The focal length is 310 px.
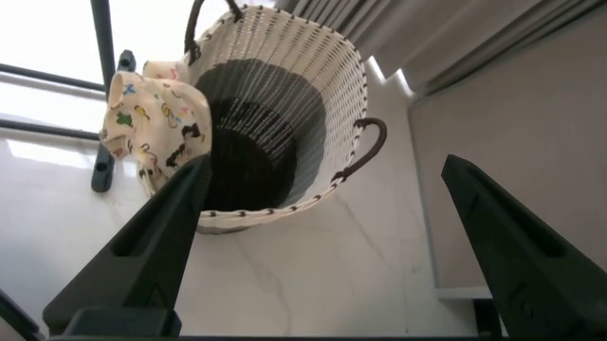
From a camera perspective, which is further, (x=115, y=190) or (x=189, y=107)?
(x=115, y=190)

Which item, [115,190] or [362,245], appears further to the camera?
[362,245]

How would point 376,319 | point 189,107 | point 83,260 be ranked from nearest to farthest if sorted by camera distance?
point 189,107, point 83,260, point 376,319

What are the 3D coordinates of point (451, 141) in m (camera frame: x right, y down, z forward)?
(0.644, -0.117, 1.316)

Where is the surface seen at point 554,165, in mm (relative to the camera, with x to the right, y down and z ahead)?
(841, -11, 1012)

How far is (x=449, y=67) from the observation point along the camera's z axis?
4.432 feet

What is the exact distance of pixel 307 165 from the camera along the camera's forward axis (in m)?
0.876

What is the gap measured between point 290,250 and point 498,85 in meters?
1.029

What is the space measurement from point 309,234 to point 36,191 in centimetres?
77.9

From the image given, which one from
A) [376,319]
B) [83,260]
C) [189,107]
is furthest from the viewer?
[376,319]

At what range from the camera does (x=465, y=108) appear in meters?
1.299

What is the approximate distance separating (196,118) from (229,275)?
21.83 inches

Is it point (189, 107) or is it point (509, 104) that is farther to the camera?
point (509, 104)

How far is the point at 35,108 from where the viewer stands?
0.799 metres

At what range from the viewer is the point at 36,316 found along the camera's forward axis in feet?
2.207

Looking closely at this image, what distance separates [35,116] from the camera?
79.2cm

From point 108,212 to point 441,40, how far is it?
1338 millimetres

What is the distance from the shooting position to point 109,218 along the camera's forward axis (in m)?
0.803

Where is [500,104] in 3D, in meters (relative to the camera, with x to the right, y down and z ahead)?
(0.771, -0.249, 1.185)

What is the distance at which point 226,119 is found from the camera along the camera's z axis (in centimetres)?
97.0

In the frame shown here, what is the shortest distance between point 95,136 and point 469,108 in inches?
53.46

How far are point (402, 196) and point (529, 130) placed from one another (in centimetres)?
52.3

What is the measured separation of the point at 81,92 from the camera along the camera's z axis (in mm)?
860
